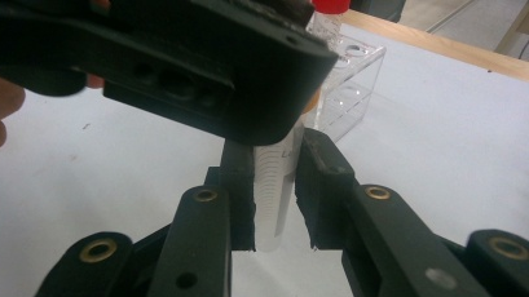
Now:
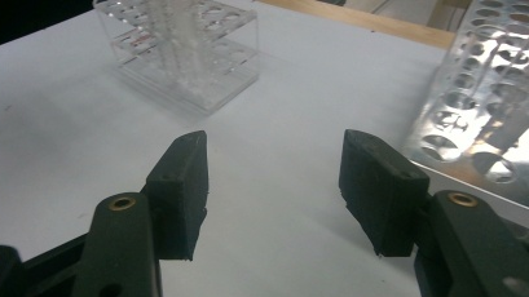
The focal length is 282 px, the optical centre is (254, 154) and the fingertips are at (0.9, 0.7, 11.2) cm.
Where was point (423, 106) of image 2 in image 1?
out of view
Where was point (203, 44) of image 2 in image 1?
[331, 86]
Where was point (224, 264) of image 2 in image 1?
out of view
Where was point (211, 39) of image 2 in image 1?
[338, 81]
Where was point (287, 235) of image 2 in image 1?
out of view
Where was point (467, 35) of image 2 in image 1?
out of view
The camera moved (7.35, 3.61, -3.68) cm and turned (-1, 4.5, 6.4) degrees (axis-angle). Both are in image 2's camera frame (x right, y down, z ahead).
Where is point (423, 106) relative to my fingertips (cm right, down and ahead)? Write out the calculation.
Same point in image 1: out of view, so can't triangulate
Depth by eye ≈ 16.8 cm
Right of the camera = (x - centre x) * depth / focal length = (423 - 254) * 16.8 / 282 = 10.1 cm
Down from the camera = (y - centre y) * depth / focal length = (106 - 154) * 16.8 / 282 = -2.9 cm
From the fingertips = (right, down, depth) - fingertips = (10.1, -2.9, 16.8) - (0.9, 0.7, 11.2) = (9.2, -3.6, 5.6) cm
Would closing now pinch that exact spot? no
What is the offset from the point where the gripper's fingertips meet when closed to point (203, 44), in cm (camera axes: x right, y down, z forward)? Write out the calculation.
Same point in image 1: (331, 86)
Lens distortion: small
With the camera's turn undone = (331, 86) rotated by (1, -4.5, -6.4) degrees = (300, 75)
Shift in x = 300 - 203 = 97 px
Pixels from centre = 300 - 254 = 46 px
Depth = (focal length * move right - pixels from centre * move ahead) / shift = (282 * 7.35 - 46 * (-3.68)) / 97 = (2072.7 - (-169.28)) / 97 = 2241.98 / 97 = 23.1 cm
Right of the camera = (x - centre x) * depth / focal length = (203 - 254) * 23.1 / 282 = -4.2 cm
Down from the camera = (y - centre y) * depth / focal length = (44 - 154) * 23.1 / 282 = -9.0 cm
From the fingertips = (right, down, depth) - fingertips = (-4.2, -9.0, 23.1) - (0.9, 0.7, 11.2) = (-5.1, -9.7, 11.9) cm
Would closing now pinch that exact spot? no
